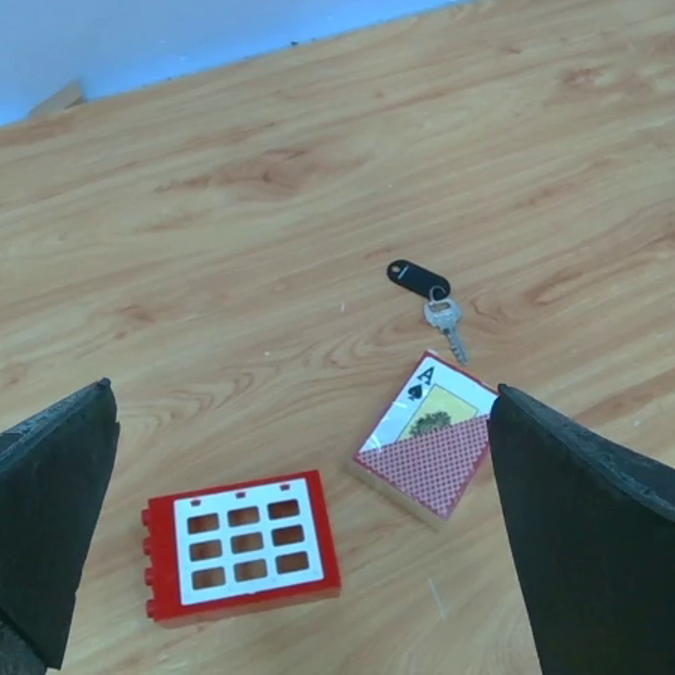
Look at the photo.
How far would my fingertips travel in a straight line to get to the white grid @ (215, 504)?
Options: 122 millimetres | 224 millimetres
224 millimetres
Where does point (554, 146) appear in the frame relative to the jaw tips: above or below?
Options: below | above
above
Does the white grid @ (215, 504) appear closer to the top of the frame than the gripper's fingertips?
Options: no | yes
no
